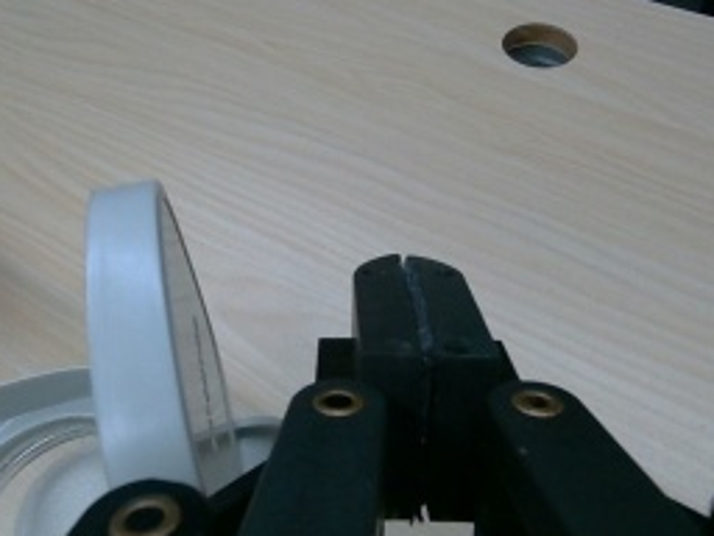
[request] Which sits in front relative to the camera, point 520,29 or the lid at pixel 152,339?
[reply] lid at pixel 152,339
